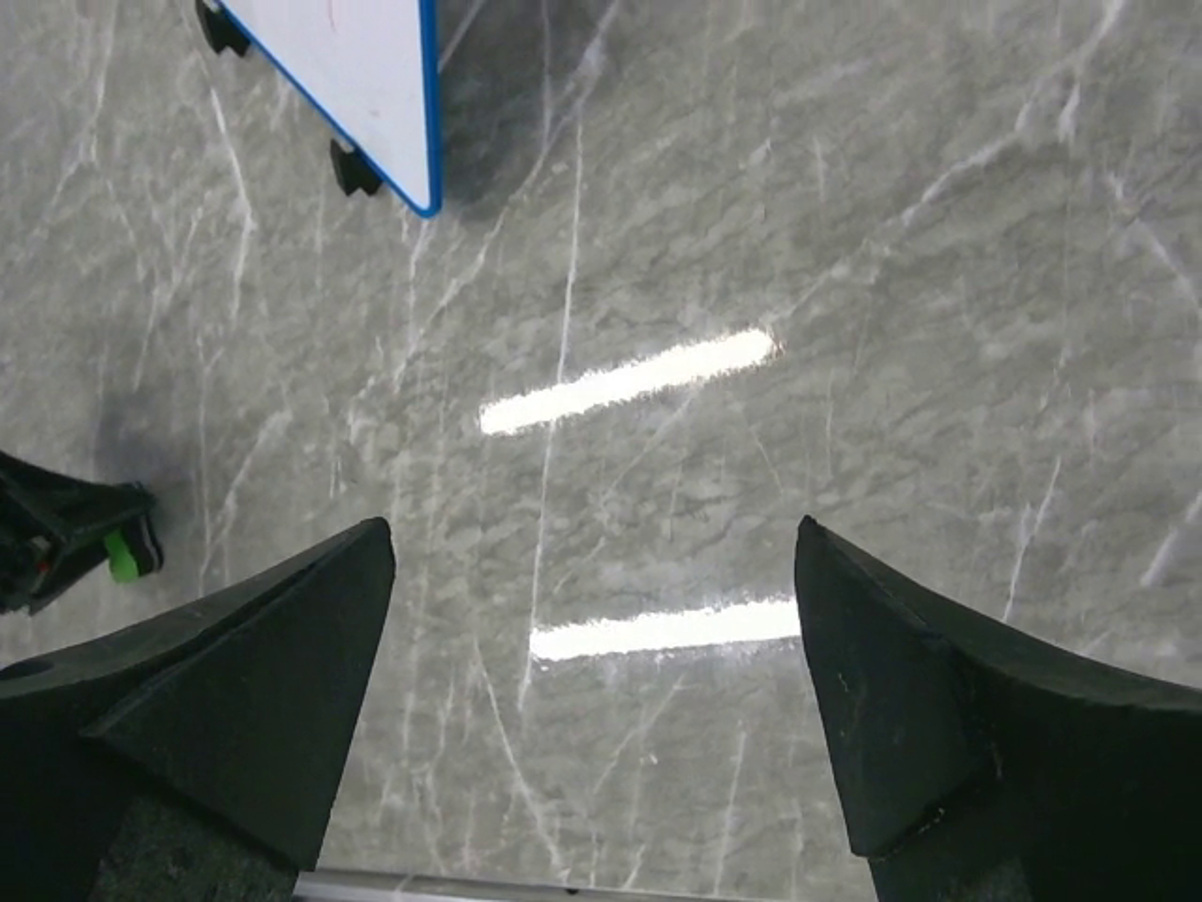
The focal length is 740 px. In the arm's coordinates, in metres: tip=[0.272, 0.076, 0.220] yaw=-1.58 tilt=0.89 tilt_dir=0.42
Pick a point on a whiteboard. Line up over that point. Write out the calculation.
Whiteboard: at (361, 57)
Going straight down, the gripper lands at: (821, 451)
Offset right in the picture ~ -0.206 m
Offset up in the picture ~ 0.187 m
Picture right, in the arm's axes = (cos(yaw), sin(yaw)) = (cos(-1.58), sin(-1.58)) = (-0.009, -1.000)
Picture up, in the arm's axes = (-sin(yaw), cos(yaw)) = (1.000, -0.009)
Move = offset right * picture right + offset up * picture up = -0.206 * (-0.009, -1.000) + 0.187 * (1.000, -0.009) = (0.189, 0.204) m
Goal = tip + move = (0.272, 0.076) + (0.189, 0.204) = (0.461, 0.280) m
Distance to move = sqrt(0.189**2 + 0.204**2) = 0.278 m
Lined up to begin with (within 0.02 m)? 0.278 >= 0.02, so no
